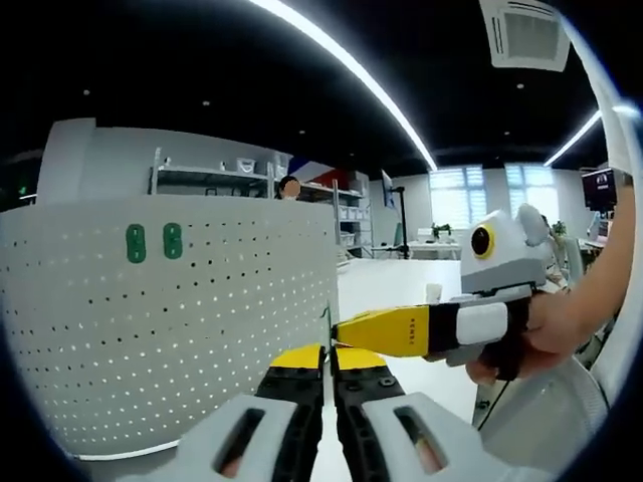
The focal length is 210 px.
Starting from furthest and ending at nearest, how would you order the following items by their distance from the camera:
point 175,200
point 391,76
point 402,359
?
point 391,76
point 402,359
point 175,200

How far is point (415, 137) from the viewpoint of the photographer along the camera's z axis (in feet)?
9.967

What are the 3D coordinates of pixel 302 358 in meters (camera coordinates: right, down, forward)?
(-0.010, 0.052, 0.087)

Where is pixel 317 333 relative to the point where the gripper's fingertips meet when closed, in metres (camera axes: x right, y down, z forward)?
(-0.011, 0.145, 0.317)

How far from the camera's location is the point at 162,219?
0.665 ft

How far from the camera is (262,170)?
2.750 metres

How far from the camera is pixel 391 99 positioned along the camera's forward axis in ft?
6.646

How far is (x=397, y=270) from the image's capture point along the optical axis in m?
1.450

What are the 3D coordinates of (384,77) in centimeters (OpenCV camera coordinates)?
(74.2, -207.2, 195.3)

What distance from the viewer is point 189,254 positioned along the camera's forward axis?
23.4cm

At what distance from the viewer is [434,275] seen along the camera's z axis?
1.191m

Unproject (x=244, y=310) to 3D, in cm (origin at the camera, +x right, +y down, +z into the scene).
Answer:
(-12.2, 10.1, 30.0)

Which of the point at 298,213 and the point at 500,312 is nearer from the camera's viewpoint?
the point at 500,312

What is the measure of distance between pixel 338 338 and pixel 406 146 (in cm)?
481.5

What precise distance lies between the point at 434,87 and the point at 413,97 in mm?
382

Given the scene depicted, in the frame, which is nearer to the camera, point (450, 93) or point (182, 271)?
point (182, 271)

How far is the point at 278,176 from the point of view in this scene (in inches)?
110.67

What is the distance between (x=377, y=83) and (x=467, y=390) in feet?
8.098

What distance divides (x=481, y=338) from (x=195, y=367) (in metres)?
0.326

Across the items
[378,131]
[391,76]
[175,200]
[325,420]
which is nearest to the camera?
[175,200]

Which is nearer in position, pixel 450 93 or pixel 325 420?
pixel 325 420

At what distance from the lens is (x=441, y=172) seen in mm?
5022

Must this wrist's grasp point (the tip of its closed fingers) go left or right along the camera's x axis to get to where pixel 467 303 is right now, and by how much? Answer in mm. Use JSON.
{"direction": "right", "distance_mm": 82}

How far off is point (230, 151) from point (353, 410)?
3375mm

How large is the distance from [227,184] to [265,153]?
99.9cm

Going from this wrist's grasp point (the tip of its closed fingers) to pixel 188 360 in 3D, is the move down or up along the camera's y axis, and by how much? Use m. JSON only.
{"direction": "down", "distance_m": 0.109}

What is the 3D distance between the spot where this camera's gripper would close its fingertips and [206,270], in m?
0.203
